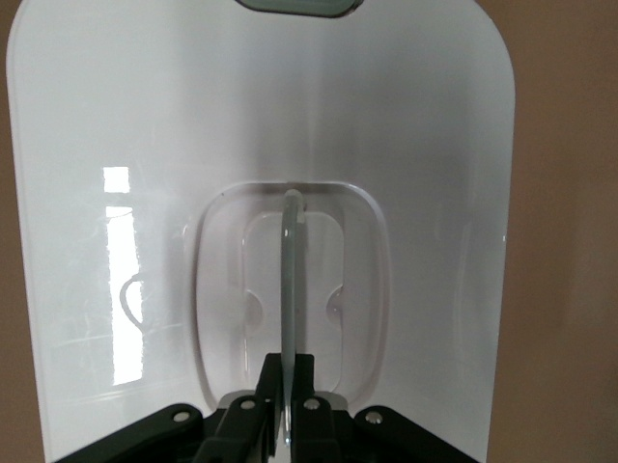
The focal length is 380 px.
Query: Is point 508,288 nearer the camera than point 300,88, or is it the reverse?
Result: Point 300,88
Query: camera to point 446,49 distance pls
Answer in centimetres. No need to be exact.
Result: Approx. 19 centimeters
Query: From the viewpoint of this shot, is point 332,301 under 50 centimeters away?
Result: Yes
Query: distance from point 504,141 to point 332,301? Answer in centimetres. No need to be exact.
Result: Approx. 13 centimeters
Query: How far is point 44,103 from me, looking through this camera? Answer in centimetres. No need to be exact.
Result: Approx. 16 centimeters
